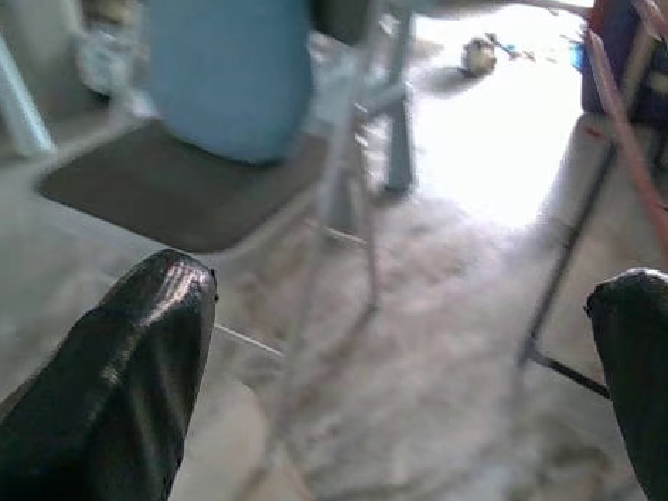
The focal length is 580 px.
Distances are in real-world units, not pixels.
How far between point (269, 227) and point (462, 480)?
0.48 m

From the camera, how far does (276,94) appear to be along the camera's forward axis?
0.76 meters

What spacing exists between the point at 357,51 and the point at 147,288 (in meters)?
0.72

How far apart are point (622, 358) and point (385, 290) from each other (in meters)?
1.09

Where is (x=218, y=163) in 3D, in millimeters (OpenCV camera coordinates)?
(-164, -123, 831)

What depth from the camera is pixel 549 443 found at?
90.0 centimetres

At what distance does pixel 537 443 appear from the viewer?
0.90 meters

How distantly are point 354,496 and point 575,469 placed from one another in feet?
1.13

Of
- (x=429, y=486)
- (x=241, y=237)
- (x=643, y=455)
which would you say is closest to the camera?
(x=643, y=455)

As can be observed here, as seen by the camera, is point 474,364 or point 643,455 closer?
point 643,455

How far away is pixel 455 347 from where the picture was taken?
1.06 meters

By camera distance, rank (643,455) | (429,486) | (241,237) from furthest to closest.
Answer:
(429,486)
(241,237)
(643,455)

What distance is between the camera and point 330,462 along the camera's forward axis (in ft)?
2.91

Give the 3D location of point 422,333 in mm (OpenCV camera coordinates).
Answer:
(168, 159, 1088)

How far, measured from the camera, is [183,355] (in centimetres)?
8.5

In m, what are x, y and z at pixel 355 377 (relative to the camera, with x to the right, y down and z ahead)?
(0.038, 0.224, 1.008)

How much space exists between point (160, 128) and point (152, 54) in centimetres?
11.6

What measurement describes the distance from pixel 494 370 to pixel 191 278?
0.99m

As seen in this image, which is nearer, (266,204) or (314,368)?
(266,204)

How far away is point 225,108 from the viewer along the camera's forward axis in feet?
2.63

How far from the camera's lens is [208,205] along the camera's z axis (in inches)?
29.66

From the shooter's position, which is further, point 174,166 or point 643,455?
point 174,166

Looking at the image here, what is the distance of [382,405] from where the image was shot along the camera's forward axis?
37.88 inches
